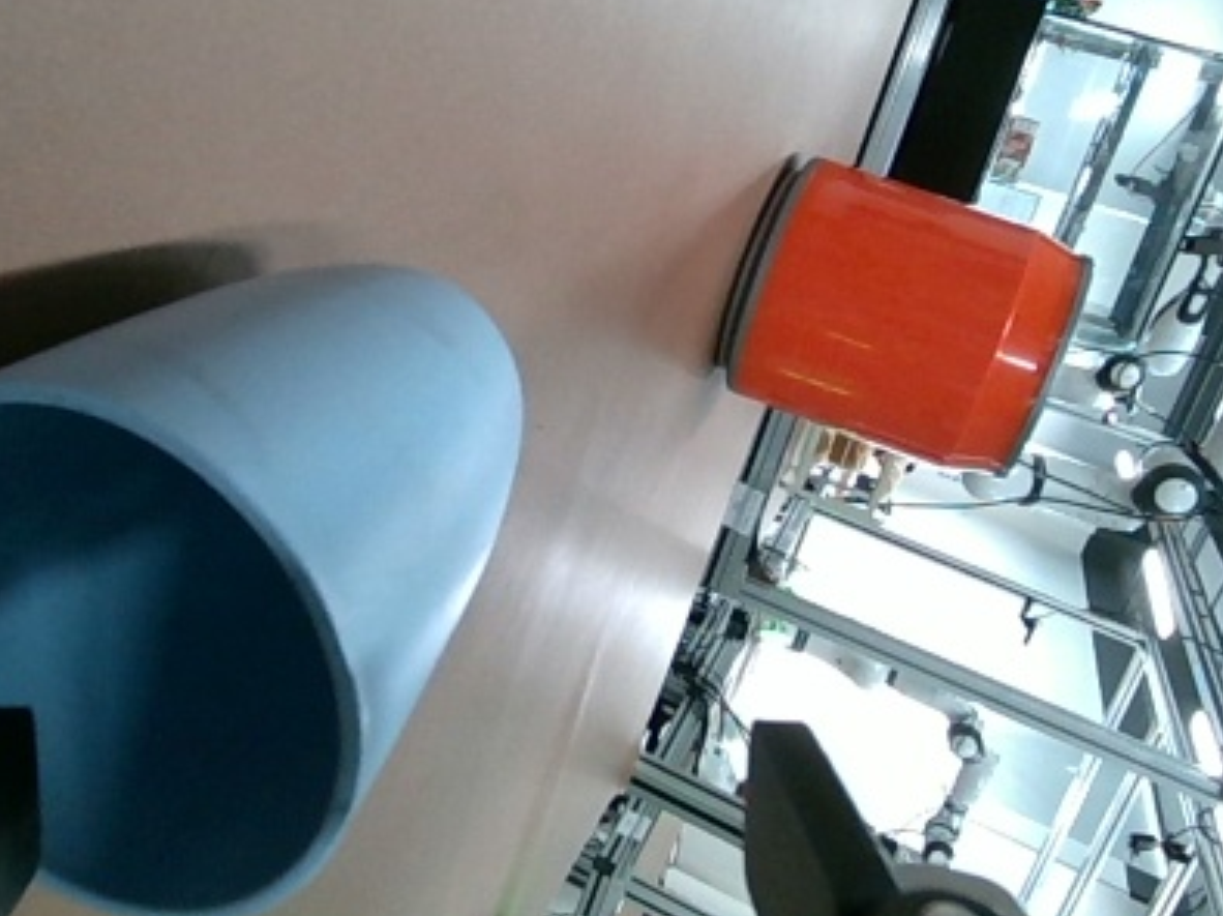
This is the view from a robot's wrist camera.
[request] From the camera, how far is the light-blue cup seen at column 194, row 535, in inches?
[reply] ~7.9 in
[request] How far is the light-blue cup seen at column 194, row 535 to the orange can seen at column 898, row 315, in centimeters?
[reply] ~64.9 cm
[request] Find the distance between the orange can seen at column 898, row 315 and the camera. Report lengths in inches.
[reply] ~30.1 in
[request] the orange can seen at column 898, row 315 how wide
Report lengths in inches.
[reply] ~7.8 in
